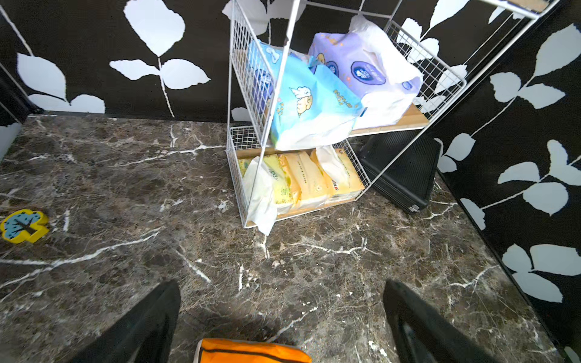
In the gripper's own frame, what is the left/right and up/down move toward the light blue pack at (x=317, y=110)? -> 0.034 m right, then 0.050 m up
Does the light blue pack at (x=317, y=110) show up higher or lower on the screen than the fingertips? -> higher
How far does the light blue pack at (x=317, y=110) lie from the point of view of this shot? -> 0.213 m
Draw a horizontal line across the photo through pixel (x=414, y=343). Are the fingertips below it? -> no
